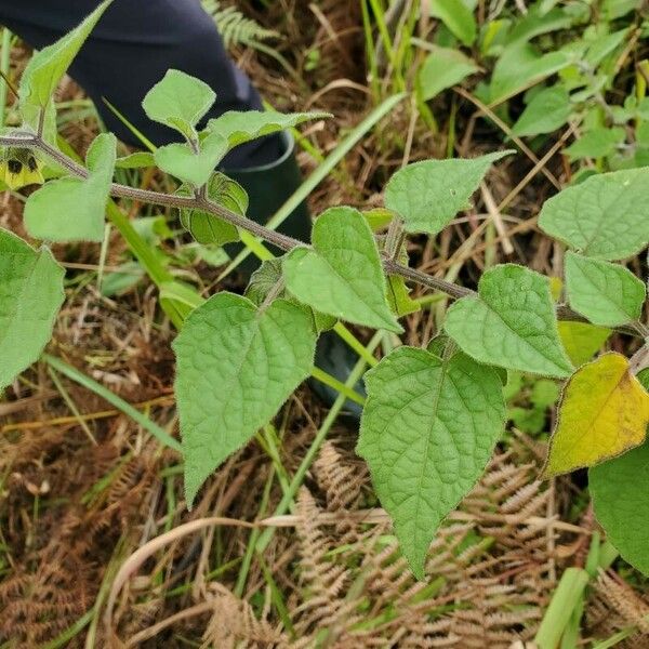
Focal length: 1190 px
What's the depth of the point at (603, 235) in this frame (centimetres)? I'd say 102.2 centimeters.
Quick one: depth of the black rubber boot near (295, 226) (centimetres)? That's 156.8 centimeters.
Give me the range from the camera to the point at (290, 371). Report lengths in centimetres. I'd say 89.6 centimeters.
what depth is the point at (440, 74) at
Report lengths in centimetres. 165.5 centimeters from the camera.
Measure how far the black rubber boot near (295, 226) and the point at (603, 235) are from each other. Report lengths in centimetres. Approximately 61.4 centimeters.
From the point at (440, 74), how far is the point at (409, 409) (centimetres)? They're about 82.0 centimeters apart.
If I'm looking through this camera, how far away is the point at (409, 409) (centimetres)? About 95.4 centimeters from the camera.
